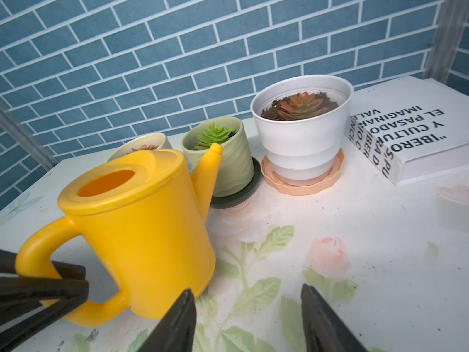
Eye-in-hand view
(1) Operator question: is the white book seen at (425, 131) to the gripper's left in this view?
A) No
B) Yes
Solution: A
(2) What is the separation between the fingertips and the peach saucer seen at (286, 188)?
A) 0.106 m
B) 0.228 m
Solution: B
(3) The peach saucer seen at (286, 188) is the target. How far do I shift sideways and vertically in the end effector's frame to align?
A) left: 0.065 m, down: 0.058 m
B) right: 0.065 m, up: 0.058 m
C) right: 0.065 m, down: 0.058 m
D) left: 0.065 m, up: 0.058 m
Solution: C
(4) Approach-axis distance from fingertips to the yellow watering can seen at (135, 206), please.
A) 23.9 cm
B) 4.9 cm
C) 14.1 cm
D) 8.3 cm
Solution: B
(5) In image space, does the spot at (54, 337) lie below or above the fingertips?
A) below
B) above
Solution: A
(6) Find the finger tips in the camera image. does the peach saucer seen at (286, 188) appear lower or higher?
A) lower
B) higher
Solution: B
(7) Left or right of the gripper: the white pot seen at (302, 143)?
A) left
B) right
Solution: B
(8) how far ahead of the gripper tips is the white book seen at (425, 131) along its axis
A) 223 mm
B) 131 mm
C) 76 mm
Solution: A
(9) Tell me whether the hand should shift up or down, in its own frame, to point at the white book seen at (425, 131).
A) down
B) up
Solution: B
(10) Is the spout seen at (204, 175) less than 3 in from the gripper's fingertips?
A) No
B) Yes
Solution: A
